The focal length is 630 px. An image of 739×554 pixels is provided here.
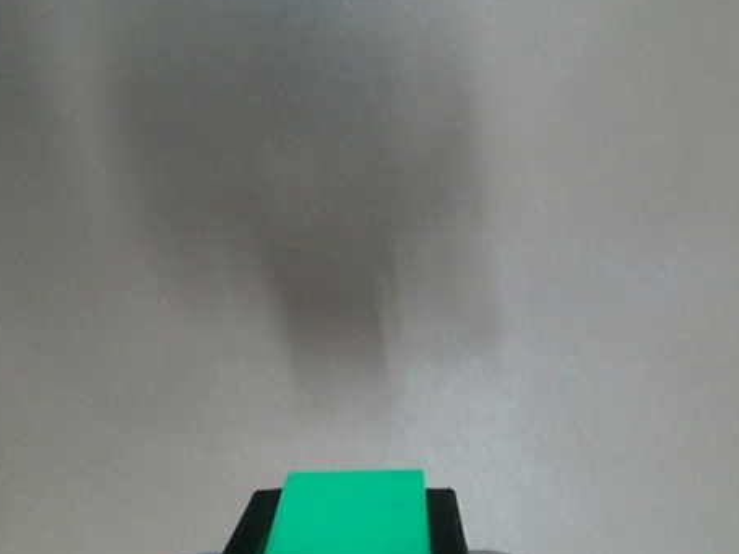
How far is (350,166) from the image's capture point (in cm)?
24.7

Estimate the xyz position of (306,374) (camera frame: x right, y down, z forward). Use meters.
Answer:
(-0.025, 0.039, 0.254)

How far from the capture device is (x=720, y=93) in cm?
23.9

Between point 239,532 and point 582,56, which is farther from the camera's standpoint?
point 582,56

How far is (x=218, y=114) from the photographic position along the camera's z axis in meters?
0.247

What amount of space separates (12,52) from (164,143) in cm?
6.8

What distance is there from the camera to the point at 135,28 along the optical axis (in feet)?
0.808

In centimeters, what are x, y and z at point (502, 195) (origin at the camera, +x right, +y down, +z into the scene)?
(5.2, -3.2, 24.5)

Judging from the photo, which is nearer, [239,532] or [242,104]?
[239,532]

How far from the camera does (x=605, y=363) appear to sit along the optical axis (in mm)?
248

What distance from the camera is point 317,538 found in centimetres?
13.0

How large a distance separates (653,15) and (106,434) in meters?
0.273

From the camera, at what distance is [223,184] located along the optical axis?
249mm

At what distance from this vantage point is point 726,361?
246mm

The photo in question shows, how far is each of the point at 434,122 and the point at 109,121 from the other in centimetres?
12.6

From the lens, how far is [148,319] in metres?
0.254

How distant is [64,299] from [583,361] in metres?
0.210

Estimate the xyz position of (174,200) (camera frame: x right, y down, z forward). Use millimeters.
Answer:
(-76, -30, 250)

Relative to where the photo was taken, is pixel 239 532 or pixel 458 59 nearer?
pixel 239 532

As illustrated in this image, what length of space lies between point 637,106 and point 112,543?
0.277 m

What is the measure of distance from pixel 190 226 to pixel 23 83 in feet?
0.277
